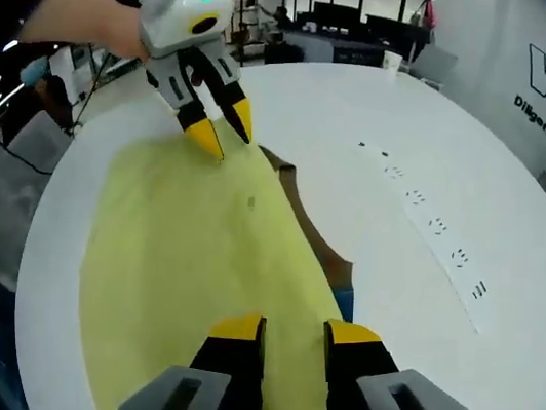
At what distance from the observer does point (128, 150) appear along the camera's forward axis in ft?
0.923

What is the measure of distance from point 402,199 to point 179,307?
0.232 m

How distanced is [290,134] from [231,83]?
10.9 centimetres

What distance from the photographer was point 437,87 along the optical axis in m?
1.219

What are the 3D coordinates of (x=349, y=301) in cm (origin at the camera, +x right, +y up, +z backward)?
(5.3, -6.8, -13.6)

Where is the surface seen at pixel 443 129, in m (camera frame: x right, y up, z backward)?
(0.347, 0.165, -0.328)

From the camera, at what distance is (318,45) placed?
1.713 m

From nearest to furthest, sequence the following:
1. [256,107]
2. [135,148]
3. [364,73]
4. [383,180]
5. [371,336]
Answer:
1. [371,336]
2. [383,180]
3. [135,148]
4. [256,107]
5. [364,73]

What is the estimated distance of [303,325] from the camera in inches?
4.94

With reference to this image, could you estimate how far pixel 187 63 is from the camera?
0.595 ft

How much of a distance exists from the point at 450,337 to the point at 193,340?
199 millimetres

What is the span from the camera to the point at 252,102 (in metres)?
0.357

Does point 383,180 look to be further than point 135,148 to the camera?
No

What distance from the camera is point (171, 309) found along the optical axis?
0.135 m

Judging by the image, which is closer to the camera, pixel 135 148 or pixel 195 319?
pixel 195 319

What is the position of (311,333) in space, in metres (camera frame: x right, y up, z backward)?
(0.024, -0.083, -0.121)

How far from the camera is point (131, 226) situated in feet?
0.607

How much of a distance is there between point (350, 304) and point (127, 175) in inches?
11.32

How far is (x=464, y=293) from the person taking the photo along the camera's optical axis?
0.128m

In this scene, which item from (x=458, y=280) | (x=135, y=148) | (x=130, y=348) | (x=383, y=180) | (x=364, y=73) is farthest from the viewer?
(x=364, y=73)

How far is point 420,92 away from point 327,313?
68.5 centimetres

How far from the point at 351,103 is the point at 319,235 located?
30.6 cm
